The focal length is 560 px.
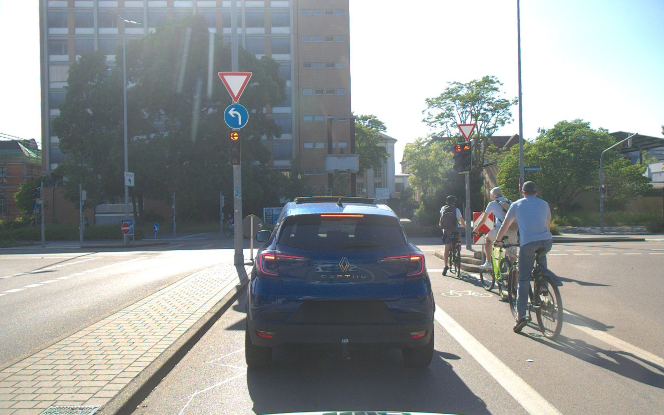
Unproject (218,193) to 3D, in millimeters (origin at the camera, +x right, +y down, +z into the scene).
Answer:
(-11129, -992, 52251)

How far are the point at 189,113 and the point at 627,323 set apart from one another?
47.1m

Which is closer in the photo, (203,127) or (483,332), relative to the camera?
(483,332)

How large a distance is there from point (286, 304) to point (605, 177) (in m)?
46.8

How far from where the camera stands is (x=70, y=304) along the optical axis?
9.18 meters

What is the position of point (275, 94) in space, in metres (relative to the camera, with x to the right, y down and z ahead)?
(-6.18, -10.46, 55.72)

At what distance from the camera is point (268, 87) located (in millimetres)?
55869

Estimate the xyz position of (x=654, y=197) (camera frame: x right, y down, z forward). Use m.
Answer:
(32.16, -0.61, 56.62)

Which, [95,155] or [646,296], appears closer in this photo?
[646,296]

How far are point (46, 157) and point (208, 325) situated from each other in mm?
81193

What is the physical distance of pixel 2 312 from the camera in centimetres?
869

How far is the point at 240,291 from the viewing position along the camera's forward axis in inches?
375

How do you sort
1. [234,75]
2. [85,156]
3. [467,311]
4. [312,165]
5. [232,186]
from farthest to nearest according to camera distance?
[312,165] > [232,186] > [85,156] > [234,75] > [467,311]

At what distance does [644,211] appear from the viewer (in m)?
45.7

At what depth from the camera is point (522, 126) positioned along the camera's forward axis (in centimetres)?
2568

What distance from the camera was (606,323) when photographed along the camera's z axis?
7.44m

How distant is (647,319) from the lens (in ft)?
25.7

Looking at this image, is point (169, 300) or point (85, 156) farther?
point (85, 156)

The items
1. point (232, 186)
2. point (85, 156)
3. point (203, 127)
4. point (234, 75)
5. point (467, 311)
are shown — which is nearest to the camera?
point (467, 311)

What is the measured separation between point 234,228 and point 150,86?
659 inches

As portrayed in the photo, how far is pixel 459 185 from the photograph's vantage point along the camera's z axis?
39132mm

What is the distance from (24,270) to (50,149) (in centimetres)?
6970

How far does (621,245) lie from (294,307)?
18924 millimetres
